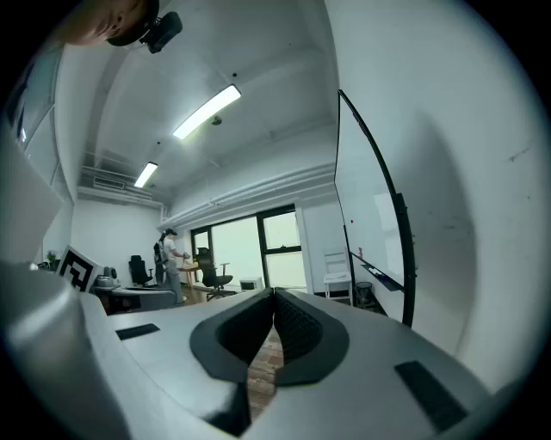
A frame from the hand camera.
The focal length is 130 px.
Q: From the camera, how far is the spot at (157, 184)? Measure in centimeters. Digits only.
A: 329.6
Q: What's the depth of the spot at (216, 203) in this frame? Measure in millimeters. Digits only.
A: 2605
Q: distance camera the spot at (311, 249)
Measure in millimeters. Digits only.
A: 2183
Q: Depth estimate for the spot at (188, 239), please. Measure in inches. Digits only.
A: 150.6
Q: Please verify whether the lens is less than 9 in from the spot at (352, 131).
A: No
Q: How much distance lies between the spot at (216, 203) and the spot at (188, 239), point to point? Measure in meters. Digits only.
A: 2.213
